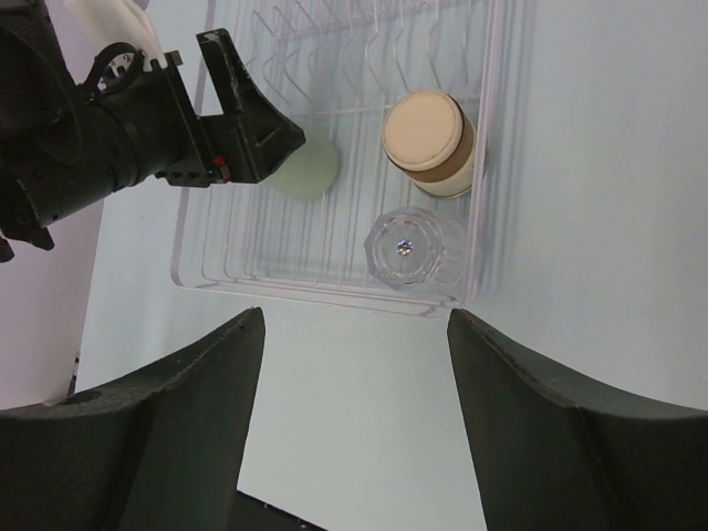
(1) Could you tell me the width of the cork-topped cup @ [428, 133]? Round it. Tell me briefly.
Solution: Maybe 0.08 m.
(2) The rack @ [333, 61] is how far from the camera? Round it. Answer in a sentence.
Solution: It's 0.51 m away.
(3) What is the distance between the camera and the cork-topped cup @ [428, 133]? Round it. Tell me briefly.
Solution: Somewhere near 0.33 m.
